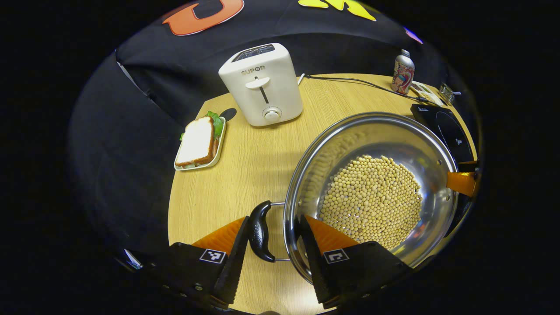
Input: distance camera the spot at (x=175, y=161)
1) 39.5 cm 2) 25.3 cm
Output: 2
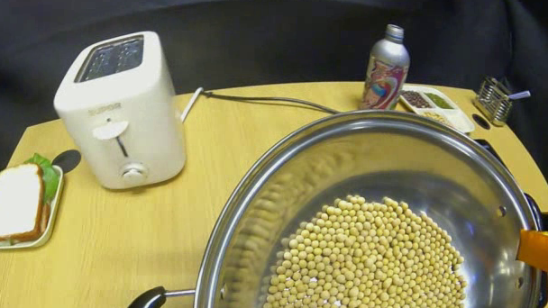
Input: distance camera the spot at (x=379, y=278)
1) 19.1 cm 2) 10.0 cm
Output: 1
